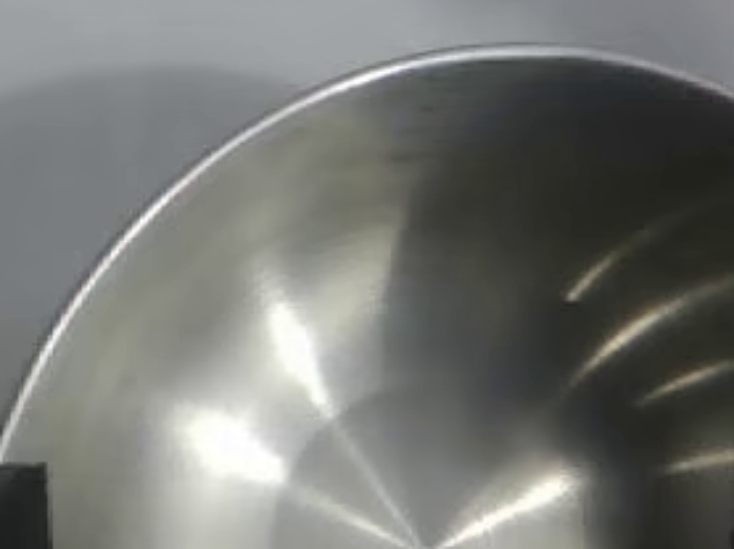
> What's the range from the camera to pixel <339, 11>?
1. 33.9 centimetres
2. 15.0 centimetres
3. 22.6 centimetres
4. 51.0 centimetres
1
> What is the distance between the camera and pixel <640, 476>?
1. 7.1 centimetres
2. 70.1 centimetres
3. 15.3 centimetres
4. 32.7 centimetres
4
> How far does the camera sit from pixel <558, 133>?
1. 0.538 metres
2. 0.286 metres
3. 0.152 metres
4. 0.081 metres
2
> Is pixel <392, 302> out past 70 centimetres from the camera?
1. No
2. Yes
1
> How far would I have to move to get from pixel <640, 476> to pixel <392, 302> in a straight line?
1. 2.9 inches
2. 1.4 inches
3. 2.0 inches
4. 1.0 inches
1
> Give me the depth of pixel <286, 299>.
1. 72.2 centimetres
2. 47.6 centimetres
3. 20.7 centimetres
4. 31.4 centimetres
4
